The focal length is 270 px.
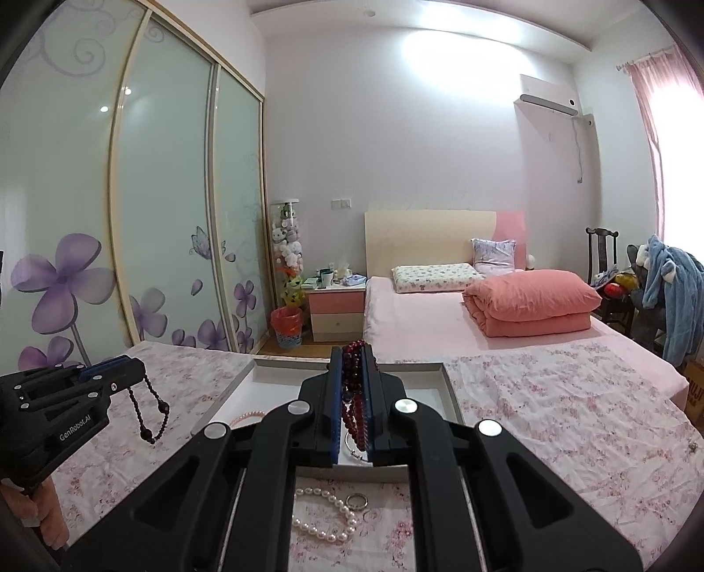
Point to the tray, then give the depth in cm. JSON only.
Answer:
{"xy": [445, 389], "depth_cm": 36.7}

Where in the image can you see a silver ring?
(356, 501)

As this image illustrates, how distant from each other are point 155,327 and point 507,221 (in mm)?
2679

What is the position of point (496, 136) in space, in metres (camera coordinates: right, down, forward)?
(1.356, -1.389, 1.989)

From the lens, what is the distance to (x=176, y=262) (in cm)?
119.9

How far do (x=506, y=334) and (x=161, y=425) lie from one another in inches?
51.74

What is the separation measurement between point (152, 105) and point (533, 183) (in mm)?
2986

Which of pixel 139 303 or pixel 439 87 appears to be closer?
pixel 139 303

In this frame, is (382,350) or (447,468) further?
(382,350)

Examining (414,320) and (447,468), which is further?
(414,320)

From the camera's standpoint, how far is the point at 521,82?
1.708 meters

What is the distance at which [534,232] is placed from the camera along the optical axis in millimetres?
2159

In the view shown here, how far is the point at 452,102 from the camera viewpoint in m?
1.955

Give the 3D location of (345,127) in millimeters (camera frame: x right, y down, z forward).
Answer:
(-53, -1394, 2114)

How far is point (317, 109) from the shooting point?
2085mm

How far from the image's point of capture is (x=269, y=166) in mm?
2241

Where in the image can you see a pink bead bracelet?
(248, 415)

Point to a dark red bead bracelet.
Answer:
[352, 387]

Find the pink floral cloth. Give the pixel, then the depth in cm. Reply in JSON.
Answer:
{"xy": [549, 422], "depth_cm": 26.4}

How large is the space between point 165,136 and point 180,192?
1.091 ft

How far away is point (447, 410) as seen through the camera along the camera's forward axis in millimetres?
328

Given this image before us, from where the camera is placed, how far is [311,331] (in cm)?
229.5

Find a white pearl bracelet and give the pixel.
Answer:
[327, 516]
